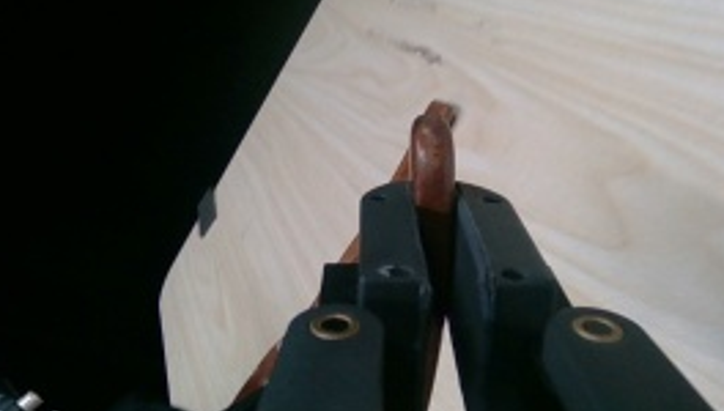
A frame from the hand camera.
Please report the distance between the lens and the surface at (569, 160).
Its depth is about 19.2 cm.
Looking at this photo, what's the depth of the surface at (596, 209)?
17.5 cm or so.
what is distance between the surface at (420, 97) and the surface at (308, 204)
Around 9.2 cm.
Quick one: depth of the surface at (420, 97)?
Approximately 28.0 cm.
